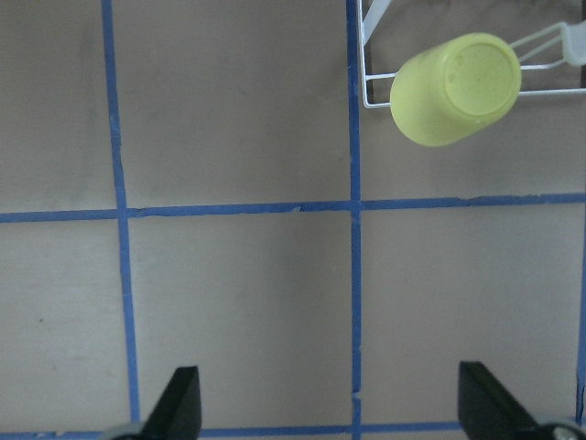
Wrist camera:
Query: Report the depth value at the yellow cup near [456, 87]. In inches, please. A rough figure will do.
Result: Roughly 10 inches
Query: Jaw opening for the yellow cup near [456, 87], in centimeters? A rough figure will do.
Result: Roughly 6 centimeters
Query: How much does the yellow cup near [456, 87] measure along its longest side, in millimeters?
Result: Roughly 98 millimeters
